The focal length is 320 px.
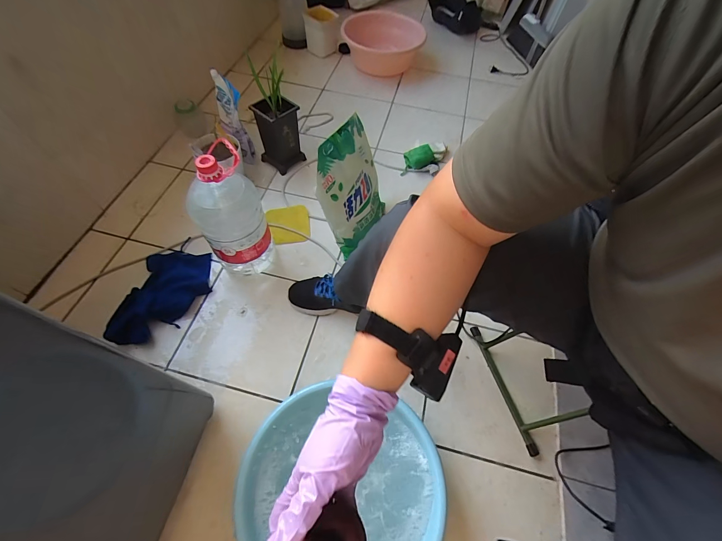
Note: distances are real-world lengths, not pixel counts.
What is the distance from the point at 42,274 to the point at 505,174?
112.2cm

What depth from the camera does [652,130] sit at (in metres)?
0.177

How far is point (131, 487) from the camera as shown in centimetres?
57.9

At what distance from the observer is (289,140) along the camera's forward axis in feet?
3.334

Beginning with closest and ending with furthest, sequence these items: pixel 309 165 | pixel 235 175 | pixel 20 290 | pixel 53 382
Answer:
pixel 53 382 → pixel 235 175 → pixel 20 290 → pixel 309 165

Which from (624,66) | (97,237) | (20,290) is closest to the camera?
(624,66)

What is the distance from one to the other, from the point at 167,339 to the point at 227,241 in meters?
0.297

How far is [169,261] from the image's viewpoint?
0.859m

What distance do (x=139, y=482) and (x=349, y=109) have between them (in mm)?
1341

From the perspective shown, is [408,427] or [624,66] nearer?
[624,66]

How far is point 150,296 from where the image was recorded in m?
0.770

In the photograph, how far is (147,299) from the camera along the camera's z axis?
2.518 ft

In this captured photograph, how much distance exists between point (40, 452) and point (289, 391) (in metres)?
0.413

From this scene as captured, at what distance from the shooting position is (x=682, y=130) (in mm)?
167

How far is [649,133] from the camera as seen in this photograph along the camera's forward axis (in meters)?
0.179

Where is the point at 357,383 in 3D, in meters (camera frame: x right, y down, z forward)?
(-0.003, 0.101, 0.284)

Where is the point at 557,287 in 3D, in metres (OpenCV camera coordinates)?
(0.252, 0.022, 0.408)

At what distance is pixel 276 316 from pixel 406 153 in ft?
2.343

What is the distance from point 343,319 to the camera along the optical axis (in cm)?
82.4

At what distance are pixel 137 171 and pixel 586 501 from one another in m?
1.474

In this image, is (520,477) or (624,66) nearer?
(624,66)

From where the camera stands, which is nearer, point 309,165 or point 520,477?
point 520,477

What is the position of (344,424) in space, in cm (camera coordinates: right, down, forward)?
(-1.4, 13.1, 27.1)
